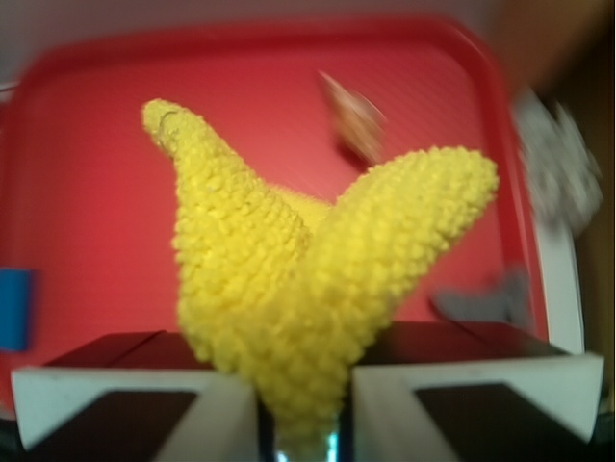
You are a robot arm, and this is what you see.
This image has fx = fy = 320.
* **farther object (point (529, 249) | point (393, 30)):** point (393, 30)
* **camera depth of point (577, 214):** 0.198 meters
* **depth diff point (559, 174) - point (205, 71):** -0.041 meters
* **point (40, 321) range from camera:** 0.220 meters
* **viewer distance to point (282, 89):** 0.239 meters
